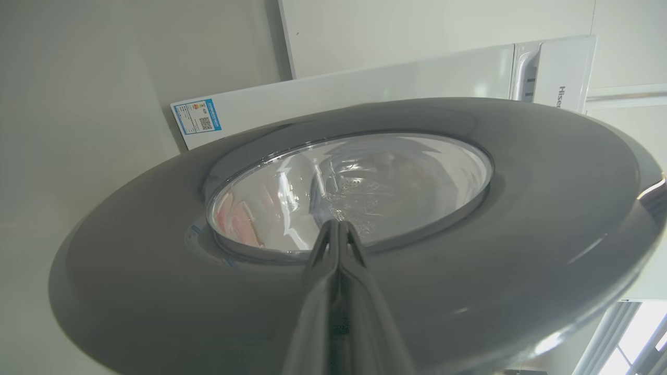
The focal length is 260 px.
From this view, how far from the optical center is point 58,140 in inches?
15.12
